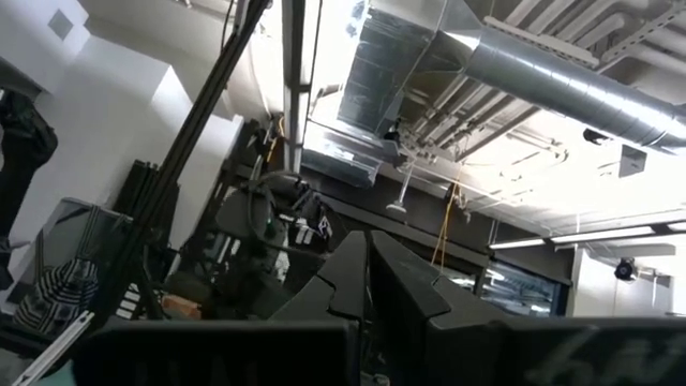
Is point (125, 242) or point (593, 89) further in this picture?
point (593, 89)

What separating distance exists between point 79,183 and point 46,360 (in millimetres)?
3637

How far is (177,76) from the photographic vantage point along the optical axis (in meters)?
4.11

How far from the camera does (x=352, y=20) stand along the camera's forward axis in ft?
7.62

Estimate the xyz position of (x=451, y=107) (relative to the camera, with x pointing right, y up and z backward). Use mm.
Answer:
(1036, 766, -3242)

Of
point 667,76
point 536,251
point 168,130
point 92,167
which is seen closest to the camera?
point 667,76

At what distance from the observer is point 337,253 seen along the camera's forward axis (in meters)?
0.09

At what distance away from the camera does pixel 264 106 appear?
427.8 cm

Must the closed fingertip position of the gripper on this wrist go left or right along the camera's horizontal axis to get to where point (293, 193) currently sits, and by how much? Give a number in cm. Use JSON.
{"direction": "left", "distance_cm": 7.7}

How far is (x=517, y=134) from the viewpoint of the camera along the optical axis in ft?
10.57

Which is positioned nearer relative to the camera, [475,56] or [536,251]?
[475,56]

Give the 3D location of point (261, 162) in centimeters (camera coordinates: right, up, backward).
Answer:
(-105.2, 35.8, -456.3)

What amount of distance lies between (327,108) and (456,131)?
1348 mm

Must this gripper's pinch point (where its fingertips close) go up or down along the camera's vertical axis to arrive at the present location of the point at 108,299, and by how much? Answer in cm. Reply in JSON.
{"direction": "down", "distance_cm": 20.2}

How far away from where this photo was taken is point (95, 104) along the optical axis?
3700mm

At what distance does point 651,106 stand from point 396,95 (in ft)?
5.18

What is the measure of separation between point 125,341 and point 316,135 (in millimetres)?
4289

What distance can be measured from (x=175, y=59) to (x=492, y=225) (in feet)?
15.87

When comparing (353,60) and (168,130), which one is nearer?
(353,60)

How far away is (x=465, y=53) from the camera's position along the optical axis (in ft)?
6.61

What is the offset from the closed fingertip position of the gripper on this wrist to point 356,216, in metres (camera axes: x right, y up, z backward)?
(0.213, -0.367, -4.991)

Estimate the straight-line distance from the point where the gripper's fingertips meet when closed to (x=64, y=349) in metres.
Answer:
0.77

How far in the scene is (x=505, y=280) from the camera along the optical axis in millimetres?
5171

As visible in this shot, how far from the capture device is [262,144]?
4.61 m

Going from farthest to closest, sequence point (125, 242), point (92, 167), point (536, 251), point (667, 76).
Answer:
point (536, 251)
point (92, 167)
point (667, 76)
point (125, 242)

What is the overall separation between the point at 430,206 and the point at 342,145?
182.9 centimetres

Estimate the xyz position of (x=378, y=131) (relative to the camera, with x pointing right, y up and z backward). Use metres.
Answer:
(0.380, 0.586, -3.495)
